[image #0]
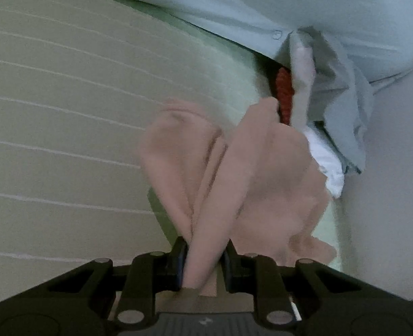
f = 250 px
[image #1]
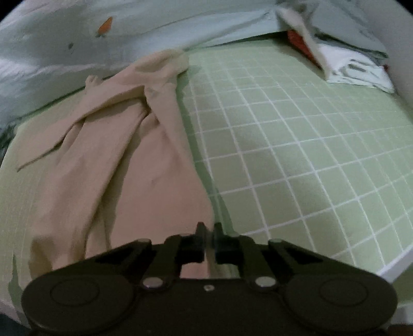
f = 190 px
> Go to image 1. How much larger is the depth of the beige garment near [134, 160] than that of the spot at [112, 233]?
about 5 centimetres
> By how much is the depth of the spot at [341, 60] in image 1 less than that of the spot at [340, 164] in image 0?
21 centimetres
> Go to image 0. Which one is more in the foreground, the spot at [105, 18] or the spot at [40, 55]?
the spot at [40, 55]
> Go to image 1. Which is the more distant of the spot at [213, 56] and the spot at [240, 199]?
the spot at [213, 56]
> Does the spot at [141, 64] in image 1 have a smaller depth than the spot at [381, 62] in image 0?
yes
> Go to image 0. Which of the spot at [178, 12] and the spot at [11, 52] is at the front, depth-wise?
the spot at [11, 52]
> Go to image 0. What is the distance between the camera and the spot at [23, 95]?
about 18 centimetres
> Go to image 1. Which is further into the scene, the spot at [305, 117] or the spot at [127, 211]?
the spot at [305, 117]
